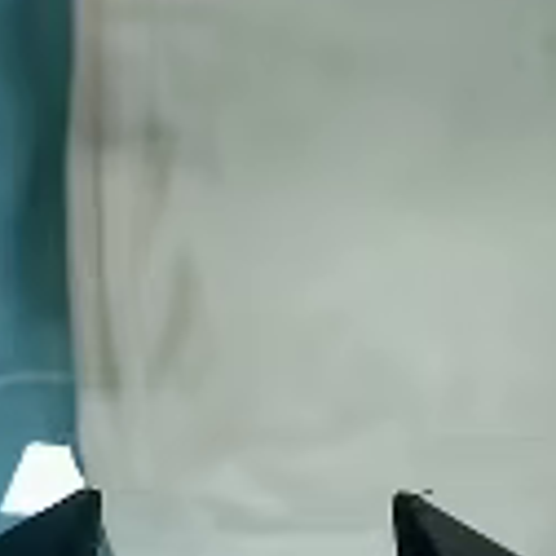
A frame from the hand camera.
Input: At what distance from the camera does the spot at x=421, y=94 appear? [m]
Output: Close to 0.216 m.
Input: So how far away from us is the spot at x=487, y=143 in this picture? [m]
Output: It's about 0.230 m away.
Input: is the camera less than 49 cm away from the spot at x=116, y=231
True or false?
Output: true
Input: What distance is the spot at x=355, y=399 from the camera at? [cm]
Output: Approximately 24.4 cm.
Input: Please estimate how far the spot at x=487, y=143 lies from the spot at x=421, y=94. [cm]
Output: 2.3 cm
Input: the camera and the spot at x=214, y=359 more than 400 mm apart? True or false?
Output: false
